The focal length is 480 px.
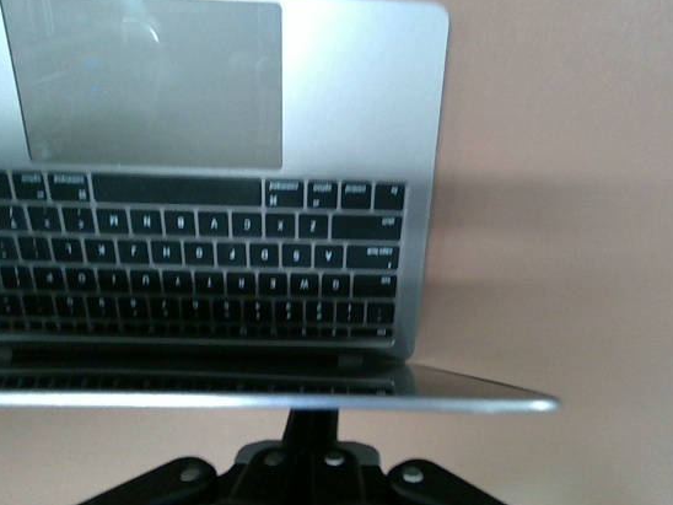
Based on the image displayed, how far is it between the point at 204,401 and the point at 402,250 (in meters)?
0.138

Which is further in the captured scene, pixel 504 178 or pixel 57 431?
pixel 57 431

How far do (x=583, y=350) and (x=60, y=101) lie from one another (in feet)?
1.151

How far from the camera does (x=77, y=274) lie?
0.282 meters

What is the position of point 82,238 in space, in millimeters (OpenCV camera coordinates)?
(-145, -8, 274)

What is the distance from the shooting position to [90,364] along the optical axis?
28.7cm

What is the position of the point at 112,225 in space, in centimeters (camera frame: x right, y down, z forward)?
(-12.7, -1.5, 27.1)

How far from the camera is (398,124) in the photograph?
25.6 cm

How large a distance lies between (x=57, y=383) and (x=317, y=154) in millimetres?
174

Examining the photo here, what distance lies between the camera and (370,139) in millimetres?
258

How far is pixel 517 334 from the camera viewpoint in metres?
0.313

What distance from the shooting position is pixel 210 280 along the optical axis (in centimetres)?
28.5

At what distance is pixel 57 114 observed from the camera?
0.249 metres

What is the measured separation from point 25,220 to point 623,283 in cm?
36.4

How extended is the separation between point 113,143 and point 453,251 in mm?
203

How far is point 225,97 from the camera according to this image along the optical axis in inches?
9.74

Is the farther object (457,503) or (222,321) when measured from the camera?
(222,321)

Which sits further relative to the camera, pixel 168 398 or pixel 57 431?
pixel 57 431

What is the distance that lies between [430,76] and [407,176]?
5.4cm

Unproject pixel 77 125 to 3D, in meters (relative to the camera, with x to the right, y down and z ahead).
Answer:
(-0.136, -0.067, 0.251)

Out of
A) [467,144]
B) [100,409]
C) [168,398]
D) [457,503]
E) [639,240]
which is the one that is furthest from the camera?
[100,409]

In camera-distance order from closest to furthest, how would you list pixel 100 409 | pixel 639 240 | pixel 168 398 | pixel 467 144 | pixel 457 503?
pixel 457 503 < pixel 168 398 < pixel 467 144 < pixel 639 240 < pixel 100 409

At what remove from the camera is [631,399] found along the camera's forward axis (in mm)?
334
